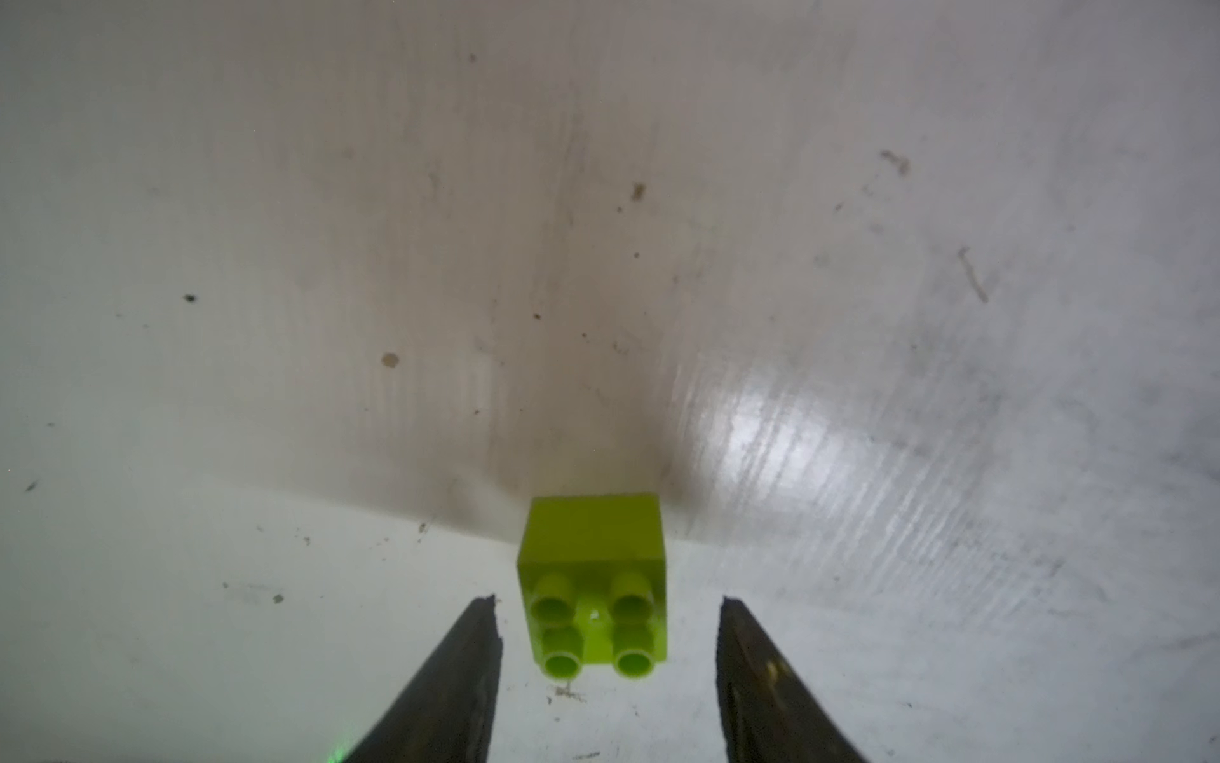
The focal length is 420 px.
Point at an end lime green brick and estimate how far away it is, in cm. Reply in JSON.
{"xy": [591, 563], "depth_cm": 8.4}
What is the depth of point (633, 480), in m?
0.10
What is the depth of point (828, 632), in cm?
12.3
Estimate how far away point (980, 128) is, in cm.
7.3
